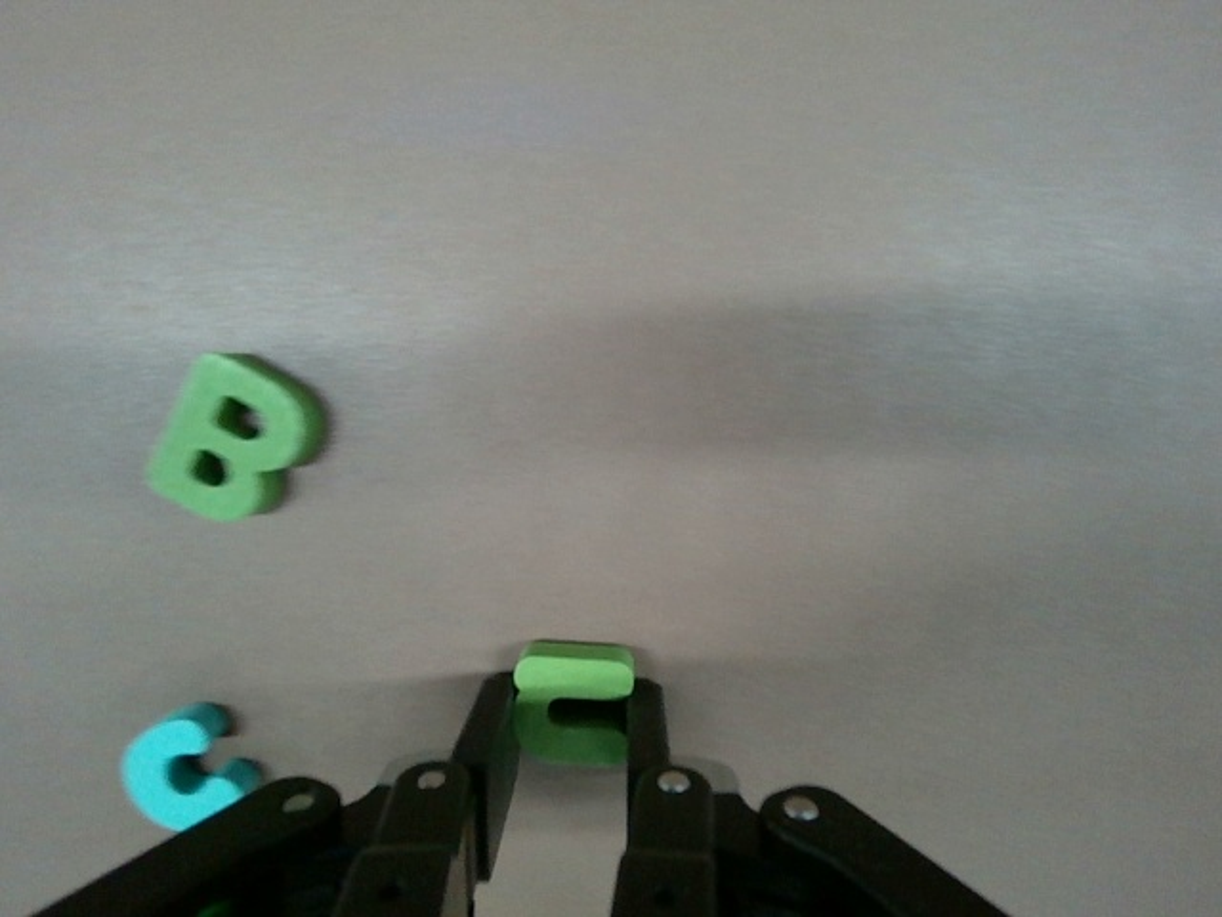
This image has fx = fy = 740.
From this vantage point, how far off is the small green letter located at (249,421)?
Close to 149 mm.
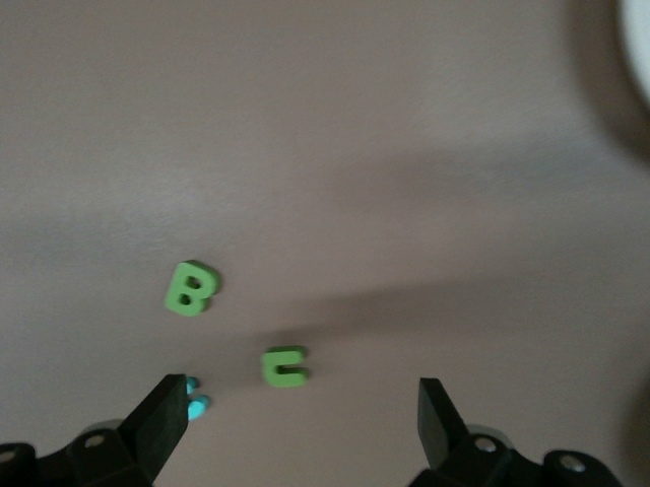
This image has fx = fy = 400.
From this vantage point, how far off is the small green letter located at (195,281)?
Close to 246 mm.
